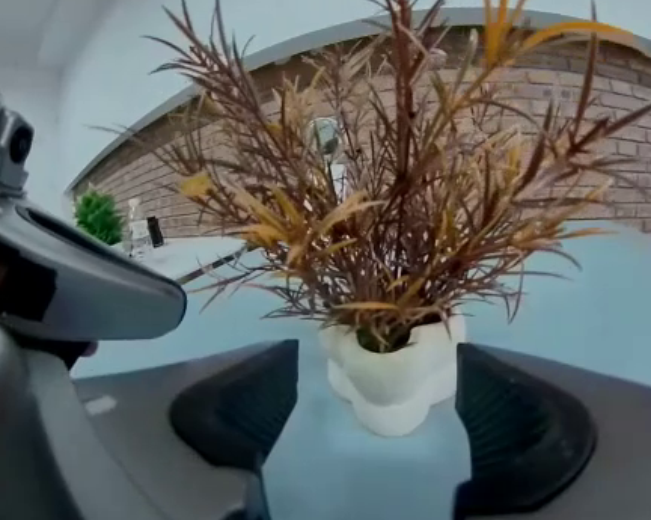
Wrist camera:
The depth of the white lobed pot at pixel (397, 377) is 113 mm.
Measured in 3D, the distance from the white lobed pot at pixel (397, 377) to pixel (219, 263) is 724 mm.
From the camera's viewpoint, the farther of pixel (171, 315) and pixel (427, 424) is pixel (427, 424).
Given pixel (365, 367) and pixel (184, 263), the farther one from the lens is pixel (184, 263).
From where the picture was taken, pixel (446, 406) is about 140 mm away.
The distance from pixel (556, 79) to pixel (171, 315) is 1006 mm.
Between pixel (427, 424) and pixel (365, 367), the distance is 75 mm.
The camera is separated from pixel (219, 263) by 727 mm.
